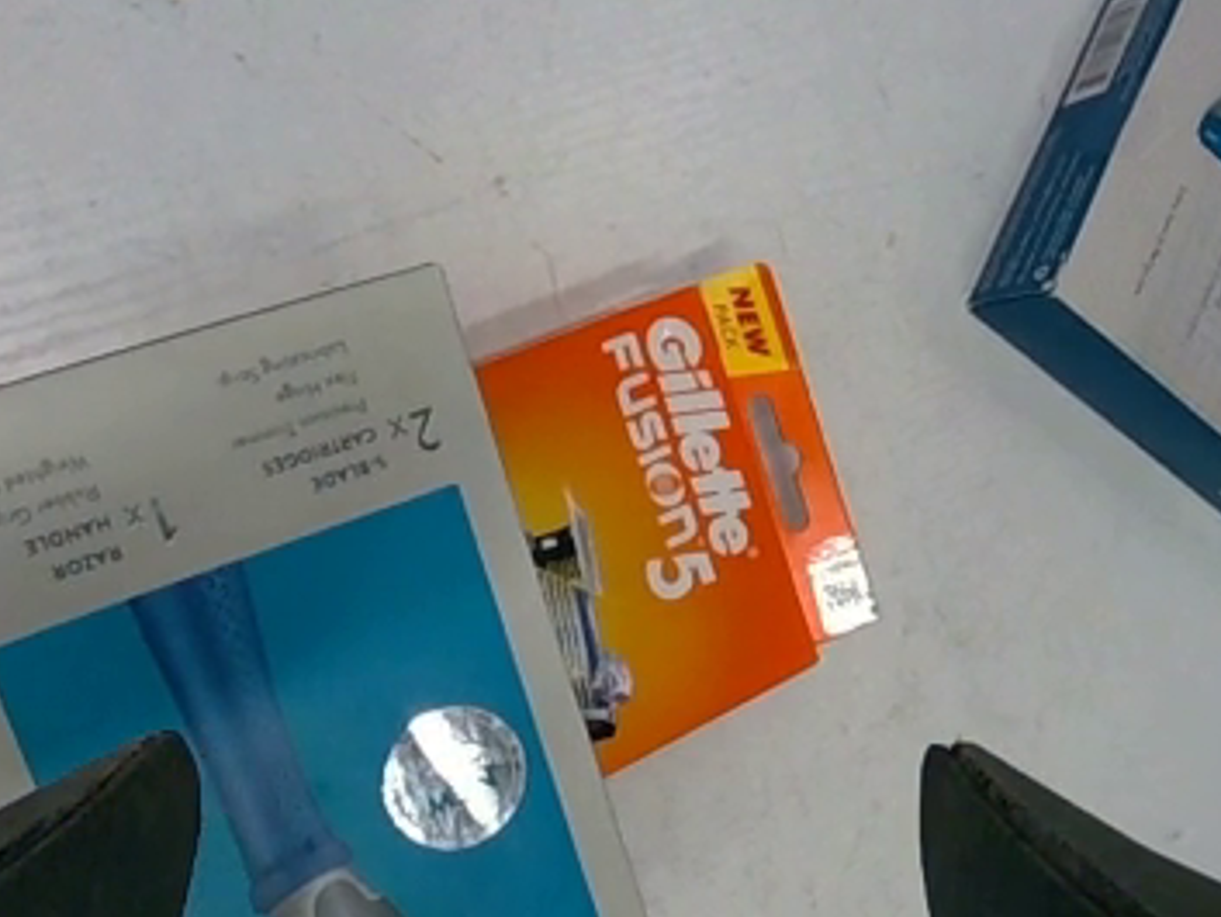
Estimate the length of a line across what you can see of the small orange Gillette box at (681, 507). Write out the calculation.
Actual size ≈ 9.8 cm
Edge pixels: (619, 312), (743, 702)
Size in the image = √((743 − 619)² + (702 − 312)²) = 409 px
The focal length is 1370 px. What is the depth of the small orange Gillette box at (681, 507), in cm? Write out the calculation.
Distance = focal length × actual size ÷ size in the image = 1370 × 9.8 ÷ 409 = 32.8 cm
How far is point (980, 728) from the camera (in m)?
0.402
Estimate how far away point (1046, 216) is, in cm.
37.4
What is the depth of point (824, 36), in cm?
36.1
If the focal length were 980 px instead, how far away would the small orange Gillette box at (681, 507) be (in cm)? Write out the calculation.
Distance = focal length × actual size ÷ size in the image = 980 × 9.8 ÷ 409 = 23.5 cm
